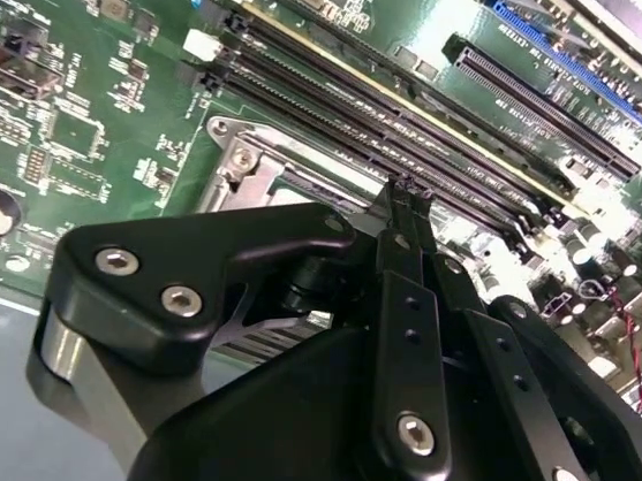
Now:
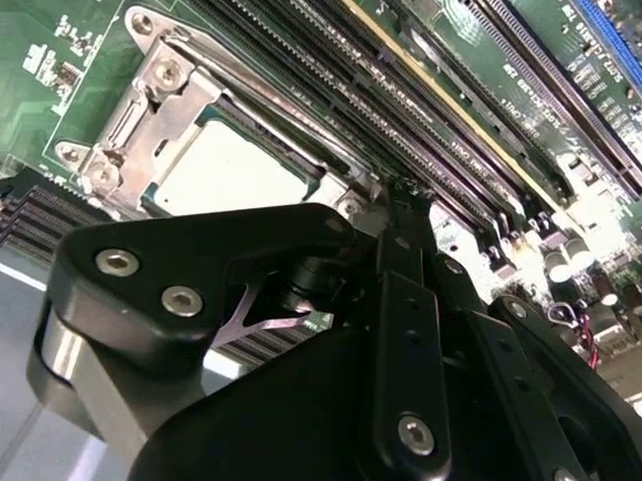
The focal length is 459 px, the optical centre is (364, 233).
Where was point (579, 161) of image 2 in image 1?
[573, 161]
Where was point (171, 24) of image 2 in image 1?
[241, 124]
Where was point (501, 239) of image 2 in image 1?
[525, 236]
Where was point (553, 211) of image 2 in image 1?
[562, 205]
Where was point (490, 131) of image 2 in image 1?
[496, 153]
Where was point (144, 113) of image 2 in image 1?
[227, 193]
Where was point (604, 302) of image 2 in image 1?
[626, 273]
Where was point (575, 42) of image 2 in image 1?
[546, 72]
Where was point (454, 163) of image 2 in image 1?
[473, 183]
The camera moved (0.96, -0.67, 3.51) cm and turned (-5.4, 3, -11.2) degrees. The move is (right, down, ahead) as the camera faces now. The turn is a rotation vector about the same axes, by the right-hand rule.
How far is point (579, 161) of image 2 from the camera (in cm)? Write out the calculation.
Same point in image 1: (573, 161)
Lens distortion: small
With the camera's turn undone = (573, 161) rotated by (5.4, -3, 11.2) degrees = (562, 158)
Parallax in x = 562 − 579 = -17 px
Pixels from centre = 562 − 364 = 198 px
Depth = (focal length × move right − pixels from centre × move ahead) / parallax = (459 × 0.96 − 198 × 3.51) / (-17) = (440.64 − 694.98) / (-17) = -254.34 / (-17) = 15.0 cm
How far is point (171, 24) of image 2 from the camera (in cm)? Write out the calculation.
Same point in image 1: (241, 124)
Lens distortion: small
With the camera's turn undone = (241, 124) rotated by (5.4, -3, 11.2) degrees = (240, 50)
Parallax in x = 240 − 171 = 69 px
Pixels from centre = 240 − 364 = -124 px
Depth = (focal length × move right − pixels from centre × move ahead) / parallax = (459 × 0.96 − (-124) × 3.51) / 69 = (440.64 − (-435.24)) / 69 = 875.88 / 69 = 12.7 cm
